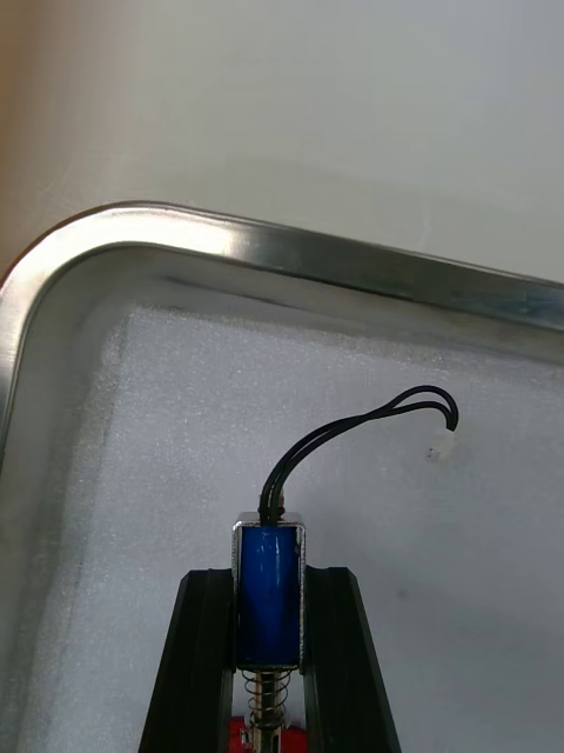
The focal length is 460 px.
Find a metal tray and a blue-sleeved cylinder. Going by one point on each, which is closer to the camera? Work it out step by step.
Metal tray: pixel (138, 388), depth: about 13.8 cm
Blue-sleeved cylinder: pixel (269, 566), depth: about 9.4 cm
Comparison: 9.4 < 13.8
Closer to the camera: blue-sleeved cylinder
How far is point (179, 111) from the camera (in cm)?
14.4
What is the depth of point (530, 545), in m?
0.14
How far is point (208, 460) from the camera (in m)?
0.14
